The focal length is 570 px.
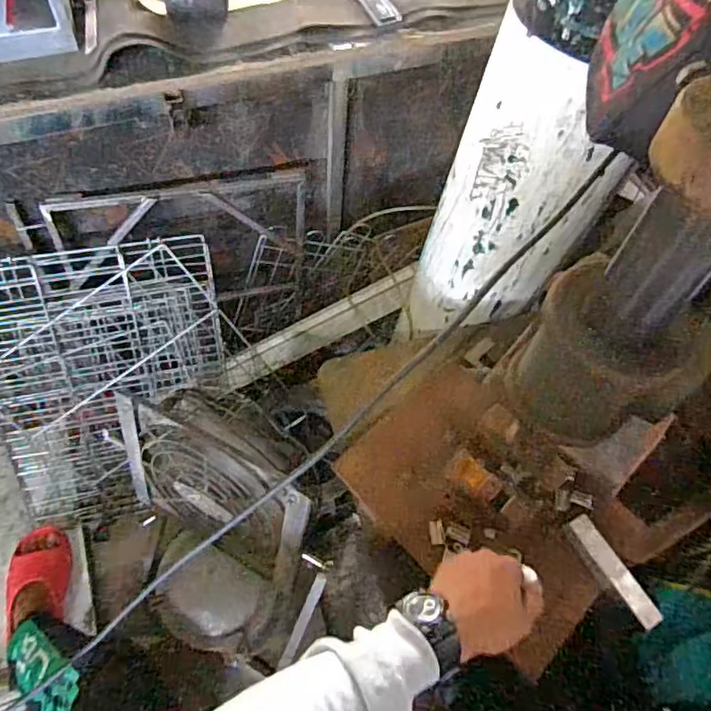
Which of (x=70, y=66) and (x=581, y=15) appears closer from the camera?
(x=581, y=15)

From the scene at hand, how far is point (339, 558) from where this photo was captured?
125.0cm

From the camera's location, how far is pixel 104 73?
77.6 cm

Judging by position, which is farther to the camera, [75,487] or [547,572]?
[75,487]

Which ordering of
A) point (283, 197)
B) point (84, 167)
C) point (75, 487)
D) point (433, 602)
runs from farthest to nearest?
1. point (75, 487)
2. point (283, 197)
3. point (84, 167)
4. point (433, 602)

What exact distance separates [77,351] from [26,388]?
13.0 centimetres

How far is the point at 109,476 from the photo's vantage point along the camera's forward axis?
48.36 inches

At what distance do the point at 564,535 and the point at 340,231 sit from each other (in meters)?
0.71

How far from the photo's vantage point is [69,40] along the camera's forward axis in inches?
31.32

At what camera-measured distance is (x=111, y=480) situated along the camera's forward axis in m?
1.23

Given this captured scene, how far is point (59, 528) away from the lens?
48.87 inches

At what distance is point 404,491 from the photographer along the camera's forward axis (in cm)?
72.8

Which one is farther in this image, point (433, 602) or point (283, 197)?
point (283, 197)

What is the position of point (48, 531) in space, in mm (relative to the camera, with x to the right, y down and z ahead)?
(-668, 377, 1234)

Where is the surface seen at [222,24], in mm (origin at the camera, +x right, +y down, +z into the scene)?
(-212, -525, 849)

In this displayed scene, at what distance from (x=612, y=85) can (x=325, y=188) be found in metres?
0.72

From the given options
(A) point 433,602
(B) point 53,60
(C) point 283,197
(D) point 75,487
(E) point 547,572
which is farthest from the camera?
(D) point 75,487

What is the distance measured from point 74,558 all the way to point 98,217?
2.303 ft

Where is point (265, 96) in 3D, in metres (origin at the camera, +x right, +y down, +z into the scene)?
(-0.148, -0.423, 0.888)

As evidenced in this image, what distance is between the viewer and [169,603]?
42.16 inches

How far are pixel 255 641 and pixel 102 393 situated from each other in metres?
0.54

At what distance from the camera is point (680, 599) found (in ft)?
2.56

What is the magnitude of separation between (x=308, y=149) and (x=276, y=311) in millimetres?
423
